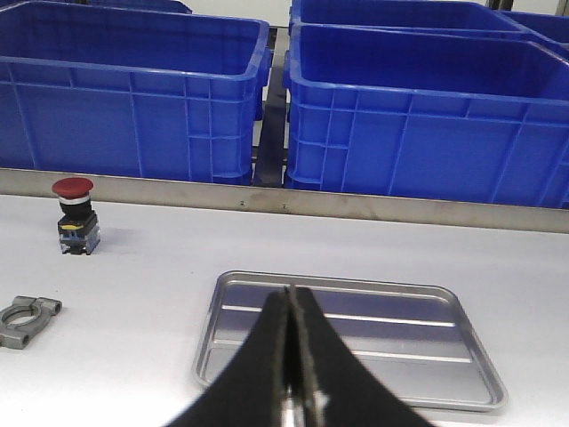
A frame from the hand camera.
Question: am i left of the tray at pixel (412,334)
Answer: yes

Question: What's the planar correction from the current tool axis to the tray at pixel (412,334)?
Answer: right by 0.11 m; down by 0.18 m

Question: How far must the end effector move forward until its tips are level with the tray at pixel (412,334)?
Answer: 0.23 m

